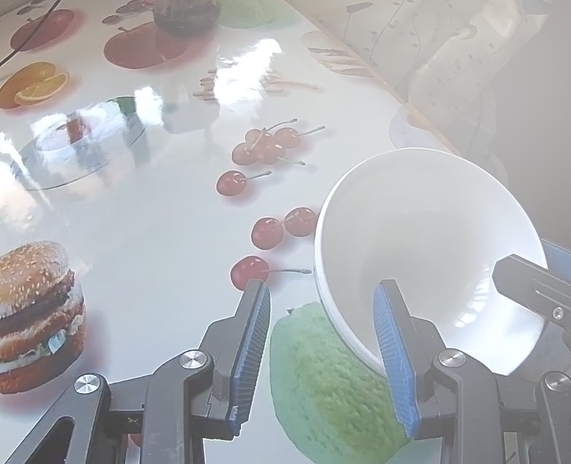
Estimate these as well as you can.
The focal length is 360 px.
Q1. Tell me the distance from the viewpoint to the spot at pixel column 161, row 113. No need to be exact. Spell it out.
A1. twenty-four centimetres

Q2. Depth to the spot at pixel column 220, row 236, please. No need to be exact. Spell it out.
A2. twenty centimetres

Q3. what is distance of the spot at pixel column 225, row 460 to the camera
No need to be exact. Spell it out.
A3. fourteen centimetres

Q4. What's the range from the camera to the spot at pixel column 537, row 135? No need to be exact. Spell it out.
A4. seventy-one centimetres

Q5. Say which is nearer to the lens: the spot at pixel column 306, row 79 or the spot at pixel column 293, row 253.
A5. the spot at pixel column 293, row 253

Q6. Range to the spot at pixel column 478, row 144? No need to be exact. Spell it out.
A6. fifty-seven centimetres

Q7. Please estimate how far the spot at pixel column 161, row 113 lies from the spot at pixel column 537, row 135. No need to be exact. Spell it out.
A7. eighty-seven centimetres

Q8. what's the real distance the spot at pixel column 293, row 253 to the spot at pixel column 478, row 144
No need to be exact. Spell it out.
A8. fifty-three centimetres

